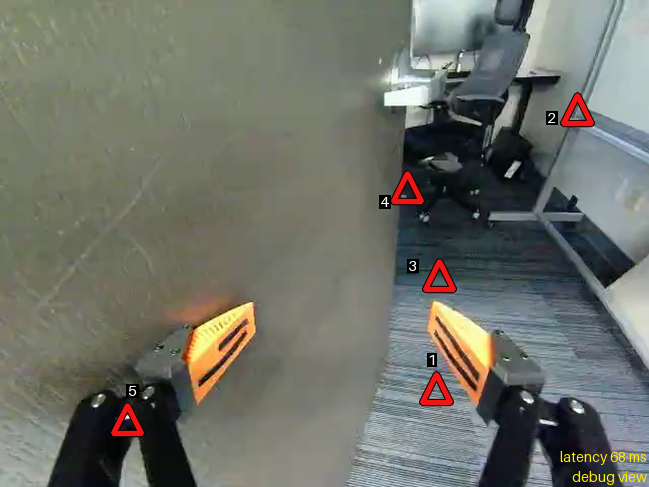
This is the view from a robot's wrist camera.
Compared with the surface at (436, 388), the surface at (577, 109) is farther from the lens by 238 mm.
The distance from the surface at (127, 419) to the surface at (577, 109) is 1890 mm.
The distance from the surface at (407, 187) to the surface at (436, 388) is 1753 mm.
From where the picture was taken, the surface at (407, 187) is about 2245 mm away.
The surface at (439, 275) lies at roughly 1386 mm from the camera.
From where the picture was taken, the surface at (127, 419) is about 100 mm away.
